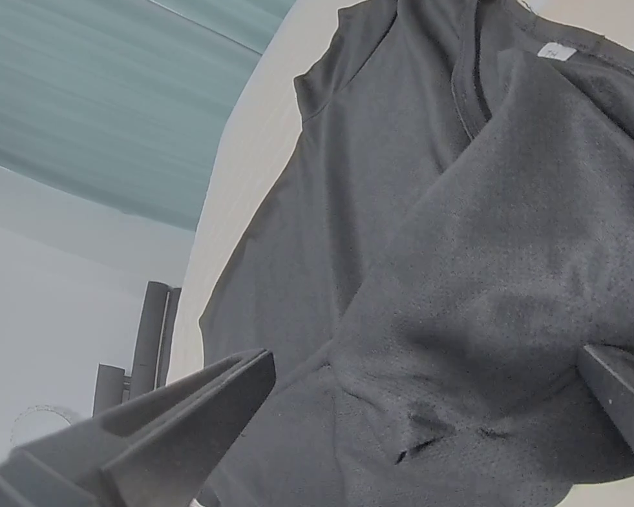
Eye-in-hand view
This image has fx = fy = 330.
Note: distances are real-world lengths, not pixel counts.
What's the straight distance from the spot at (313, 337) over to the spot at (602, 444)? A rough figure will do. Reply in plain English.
Around 184mm.
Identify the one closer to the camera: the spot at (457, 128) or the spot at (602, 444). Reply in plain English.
I'd say the spot at (602, 444).
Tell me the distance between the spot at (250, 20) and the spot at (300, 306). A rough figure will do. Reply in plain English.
I'd say 1660mm.
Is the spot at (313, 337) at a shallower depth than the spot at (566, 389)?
no
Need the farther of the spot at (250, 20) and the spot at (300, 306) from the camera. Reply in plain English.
That's the spot at (250, 20).
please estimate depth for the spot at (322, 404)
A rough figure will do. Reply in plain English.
It's 202mm away.
